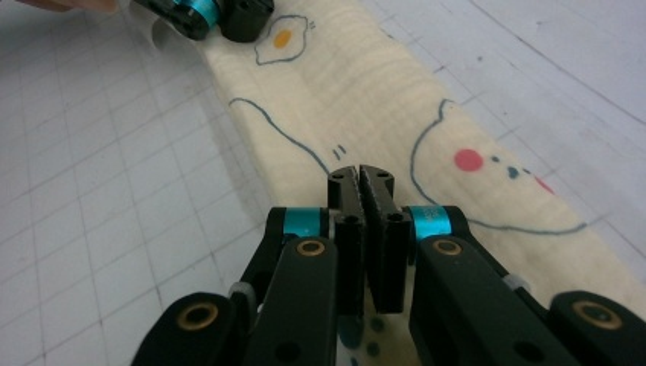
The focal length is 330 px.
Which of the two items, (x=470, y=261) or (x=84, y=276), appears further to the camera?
(x=84, y=276)

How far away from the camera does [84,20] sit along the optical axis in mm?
209

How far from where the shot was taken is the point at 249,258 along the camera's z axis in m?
0.12

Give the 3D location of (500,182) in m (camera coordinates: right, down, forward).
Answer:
(0.046, 0.000, 0.084)

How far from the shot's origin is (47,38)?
210 mm

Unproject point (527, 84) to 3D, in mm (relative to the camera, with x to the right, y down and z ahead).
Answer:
(79, -38, 126)

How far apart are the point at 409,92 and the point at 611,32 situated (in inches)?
3.41

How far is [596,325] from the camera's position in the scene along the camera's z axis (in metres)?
0.05

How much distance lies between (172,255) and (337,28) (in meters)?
0.11

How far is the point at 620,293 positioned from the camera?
0.236 feet

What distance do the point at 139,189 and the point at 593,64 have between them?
0.622 feet

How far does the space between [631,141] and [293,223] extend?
11.7cm

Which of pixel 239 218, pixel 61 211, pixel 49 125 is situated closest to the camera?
pixel 239 218

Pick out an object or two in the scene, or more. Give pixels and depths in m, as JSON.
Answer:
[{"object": "cloth", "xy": [366, 84], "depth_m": 0.122}]

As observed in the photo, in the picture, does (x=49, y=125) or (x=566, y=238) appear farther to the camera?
(x=49, y=125)

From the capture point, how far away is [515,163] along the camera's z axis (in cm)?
8.6

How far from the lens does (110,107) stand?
6.72 inches

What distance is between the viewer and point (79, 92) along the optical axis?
181mm
